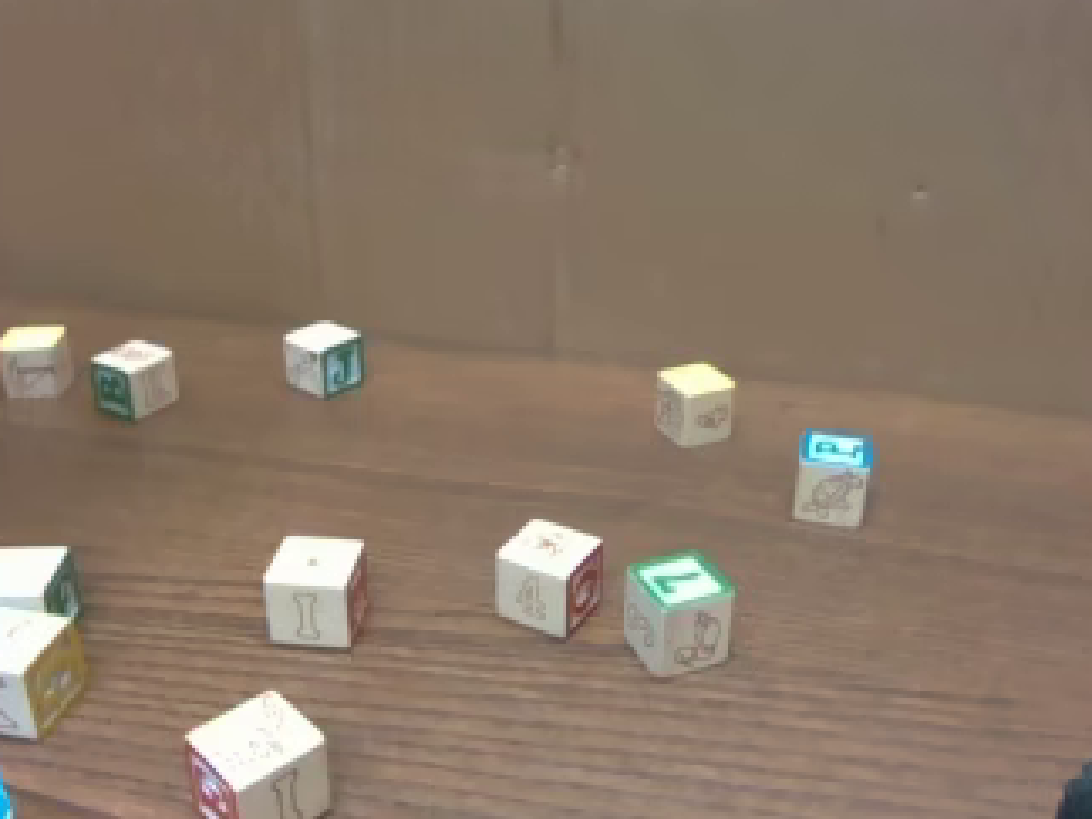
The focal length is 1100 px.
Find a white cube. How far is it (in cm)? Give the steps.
Location: (261, 780)
Edges: (201, 805), (323, 740)
Size in the image = √((323 − 201)² + (805 − 740)²) = 138 px
Real size ≈ 4.0 cm
Distance = focal length × real size ÷ size in the image = 1100 × 4.0 ÷ 138 = 31.9 cm
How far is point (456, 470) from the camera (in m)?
0.522
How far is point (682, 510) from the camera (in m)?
0.491
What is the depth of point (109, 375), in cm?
56.1
